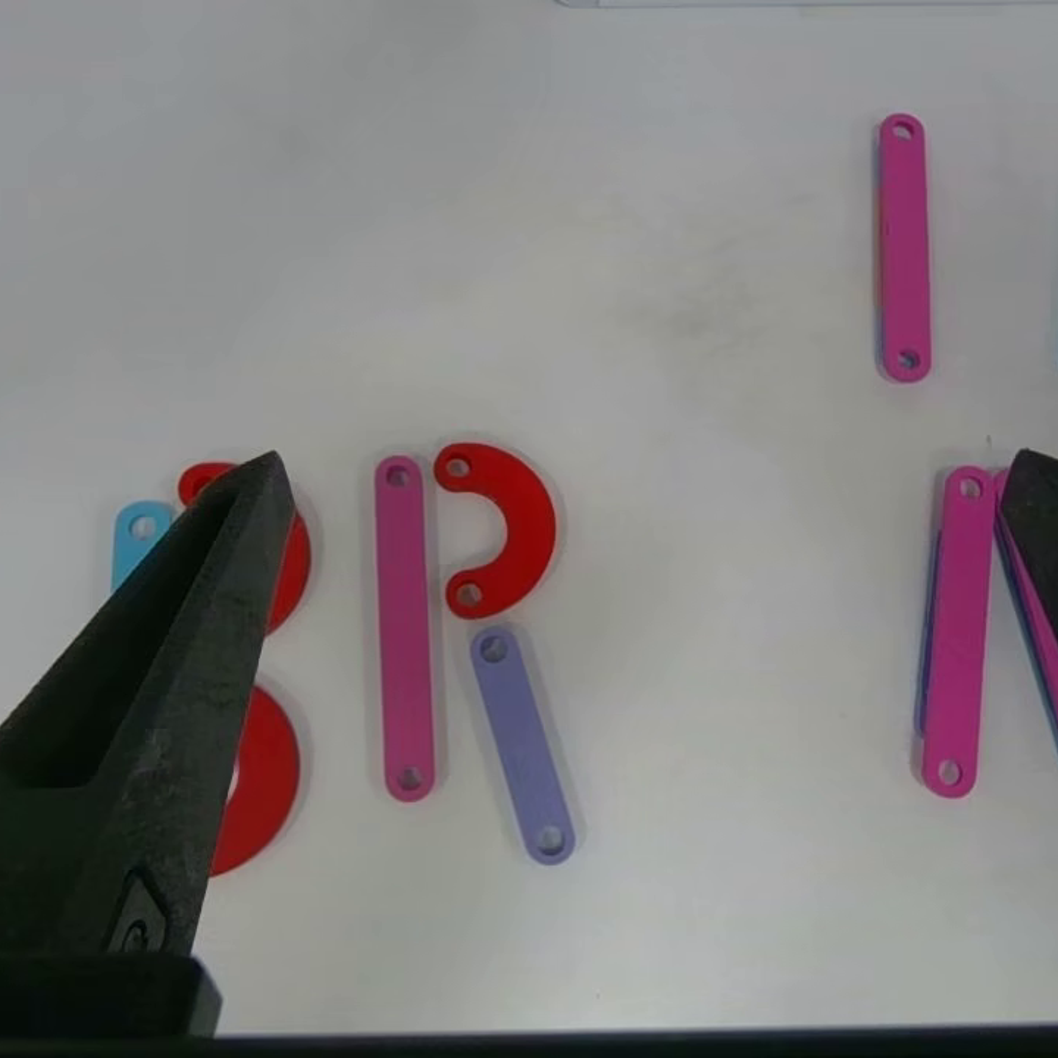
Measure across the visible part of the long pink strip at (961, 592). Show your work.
Real size ≈ 13.1 cm
Opposite edges: (946, 797), (971, 465)
Apparent size = √((971 - 946)² + (797 - 465)²) = 333 px
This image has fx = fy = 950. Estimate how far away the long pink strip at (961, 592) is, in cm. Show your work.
Depth = focal length × real size / apparent size = 950 × 13.1 / 333 = 37.4 cm
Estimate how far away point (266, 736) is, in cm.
33.7
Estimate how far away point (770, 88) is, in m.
0.443
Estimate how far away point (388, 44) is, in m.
0.432
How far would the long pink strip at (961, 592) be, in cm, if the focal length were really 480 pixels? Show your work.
Depth = focal length × real size / apparent size = 480 × 13.1 / 333 = 18.9 cm
